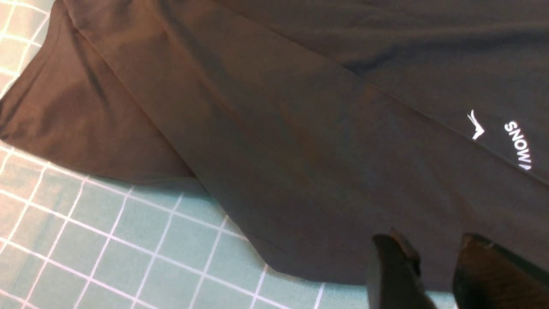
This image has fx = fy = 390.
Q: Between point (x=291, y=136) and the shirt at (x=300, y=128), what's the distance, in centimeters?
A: They're about 1.0 cm apart.
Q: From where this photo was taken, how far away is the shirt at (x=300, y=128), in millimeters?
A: Roughly 358 mm from the viewpoint.
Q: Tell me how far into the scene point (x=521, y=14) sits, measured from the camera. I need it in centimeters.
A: It's about 36.0 cm away.
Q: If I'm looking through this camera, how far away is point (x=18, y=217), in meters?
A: That's 0.382 m.
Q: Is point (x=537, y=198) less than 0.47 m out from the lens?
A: Yes
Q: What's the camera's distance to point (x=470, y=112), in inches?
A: Roughly 13.5 in from the viewpoint.
